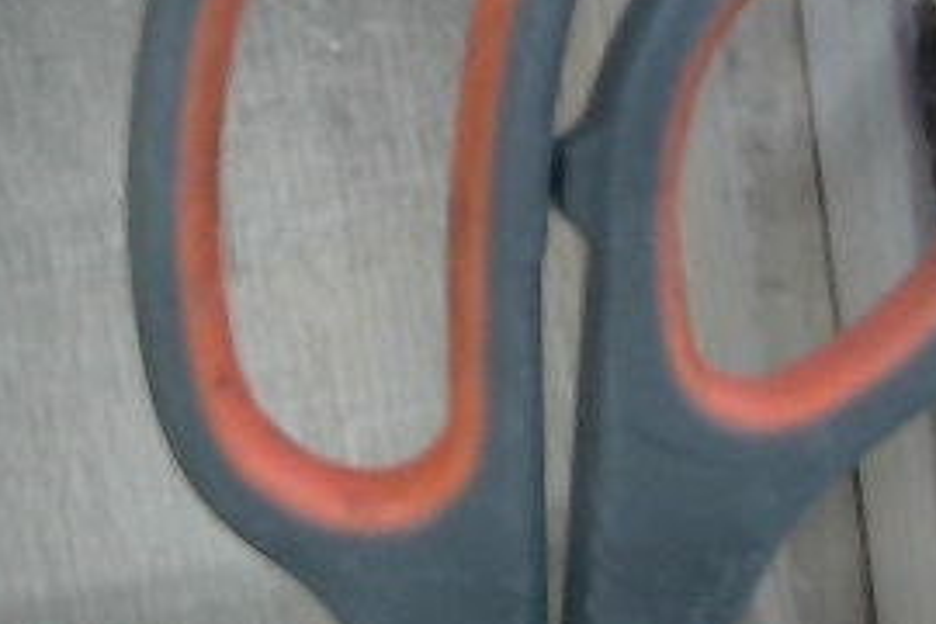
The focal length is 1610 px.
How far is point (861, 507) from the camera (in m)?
0.204
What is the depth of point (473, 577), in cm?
14.2
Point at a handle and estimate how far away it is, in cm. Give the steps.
Pixel: (421, 549)
Edges: (132, 276), (537, 302)
Size in the image = √((537 - 132)² + (302 - 276)²) = 406 px
True size ≈ 3.6 cm
Depth = focal length · true size / size in the image = 1610 · 3.6 / 406 = 14.3 cm
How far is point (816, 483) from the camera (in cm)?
14.2
